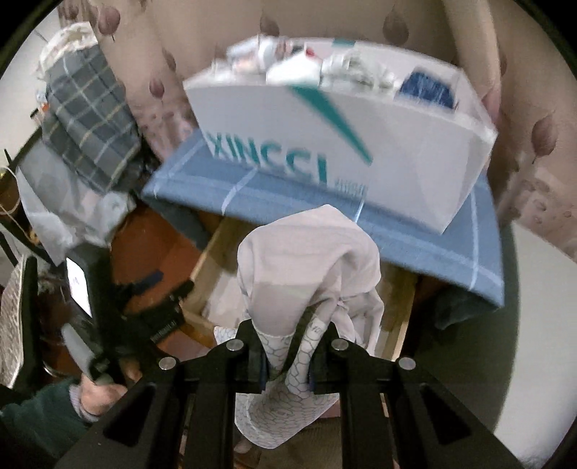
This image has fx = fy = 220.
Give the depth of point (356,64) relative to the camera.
155 mm.
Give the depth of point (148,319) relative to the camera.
179 mm.
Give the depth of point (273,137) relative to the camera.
193 mm.
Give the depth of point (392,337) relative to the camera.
304 mm.
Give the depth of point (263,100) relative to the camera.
157 mm.
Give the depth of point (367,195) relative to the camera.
194 mm.
